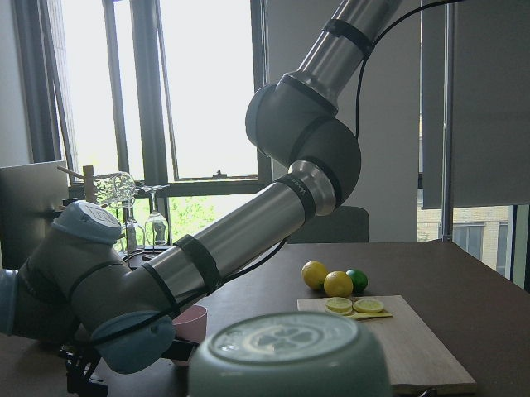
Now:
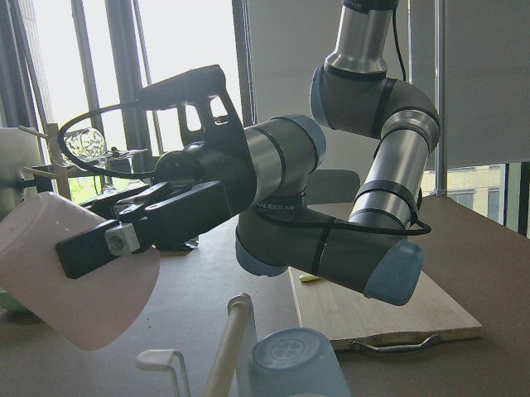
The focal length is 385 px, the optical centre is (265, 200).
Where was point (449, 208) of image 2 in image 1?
[453, 254]
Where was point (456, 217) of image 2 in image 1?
[460, 265]
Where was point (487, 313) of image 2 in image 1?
[482, 369]
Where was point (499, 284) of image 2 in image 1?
[496, 340]
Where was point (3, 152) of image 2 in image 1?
[38, 186]
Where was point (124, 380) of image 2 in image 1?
out of view
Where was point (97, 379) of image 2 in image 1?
out of view
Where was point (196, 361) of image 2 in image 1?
out of view
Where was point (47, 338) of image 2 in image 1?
hidden
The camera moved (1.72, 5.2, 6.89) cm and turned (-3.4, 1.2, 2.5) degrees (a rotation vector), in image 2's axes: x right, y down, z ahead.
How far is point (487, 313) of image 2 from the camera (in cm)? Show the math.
Same point in image 1: (482, 369)
Lens distortion: small
With the camera's turn undone = (482, 369) rotated by (3.4, -1.2, -2.5) degrees = (473, 332)
Parallax in y = 332 - 313 = 19 px
Pixels from centre = 332 - 200 = 132 px
Depth = (focal length * move down - pixels from centre * move ahead) / parallax = (385 * 5.2 - 132 * 6.89) / 19 = (2002 - 909.48) / 19 = 1092.52 / 19 = 57.5 cm
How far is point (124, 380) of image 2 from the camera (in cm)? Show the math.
Same point in image 1: out of view, so can't triangulate
Estimated depth: about 48.8 cm
